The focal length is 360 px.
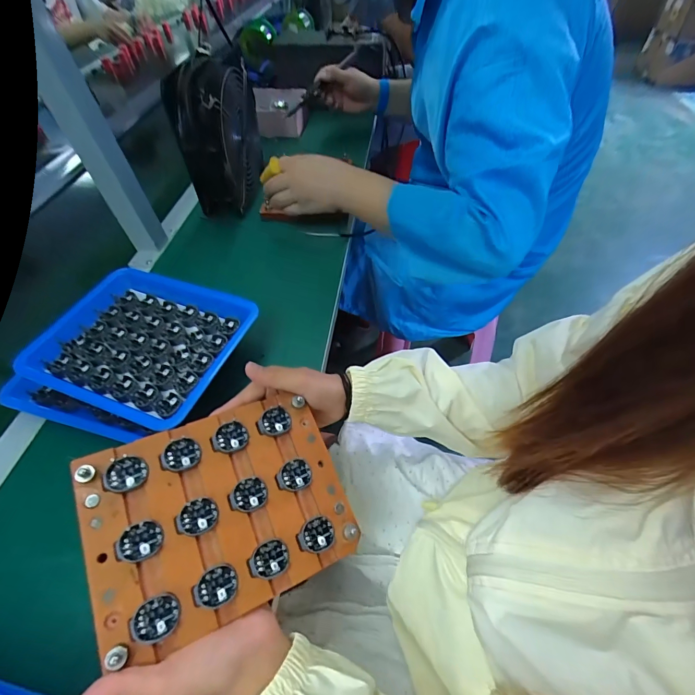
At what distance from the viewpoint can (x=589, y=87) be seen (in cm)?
44.8

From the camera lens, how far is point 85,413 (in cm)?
38.0

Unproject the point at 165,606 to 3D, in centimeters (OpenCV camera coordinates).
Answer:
(-12.6, 17.9, 25.1)

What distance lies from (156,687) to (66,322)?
0.364 m

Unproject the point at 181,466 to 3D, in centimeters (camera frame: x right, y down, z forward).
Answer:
(-13.4, 9.6, 29.4)

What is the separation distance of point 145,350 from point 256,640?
0.990 feet

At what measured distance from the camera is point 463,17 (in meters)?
0.379

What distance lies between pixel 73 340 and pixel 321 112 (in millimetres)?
682

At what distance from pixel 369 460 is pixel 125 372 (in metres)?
0.298

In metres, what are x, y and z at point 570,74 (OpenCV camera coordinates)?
(0.247, -0.302, 0.402)

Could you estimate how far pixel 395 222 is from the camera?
47.3 centimetres

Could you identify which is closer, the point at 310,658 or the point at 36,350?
the point at 310,658

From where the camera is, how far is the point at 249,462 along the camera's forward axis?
0.310m

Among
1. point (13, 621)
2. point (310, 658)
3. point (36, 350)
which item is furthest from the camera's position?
point (36, 350)

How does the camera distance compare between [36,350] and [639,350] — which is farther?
[36,350]

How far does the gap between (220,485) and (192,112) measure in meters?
0.485

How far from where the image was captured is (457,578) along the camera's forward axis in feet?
1.112

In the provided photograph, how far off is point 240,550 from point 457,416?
233 millimetres

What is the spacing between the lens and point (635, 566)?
7.21 inches

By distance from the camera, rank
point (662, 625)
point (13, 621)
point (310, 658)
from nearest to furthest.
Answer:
point (662, 625), point (310, 658), point (13, 621)

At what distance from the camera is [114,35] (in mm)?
1228

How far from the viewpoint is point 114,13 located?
1526mm

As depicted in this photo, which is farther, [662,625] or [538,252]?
[538,252]
